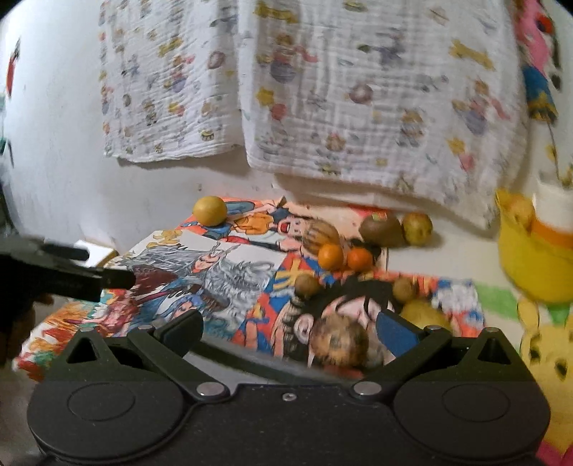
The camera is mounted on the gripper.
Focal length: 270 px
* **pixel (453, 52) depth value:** 0.251 meters
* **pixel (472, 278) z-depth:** 0.309 meters
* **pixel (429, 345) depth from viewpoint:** 0.074 meters
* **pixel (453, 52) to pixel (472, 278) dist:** 0.326 meters
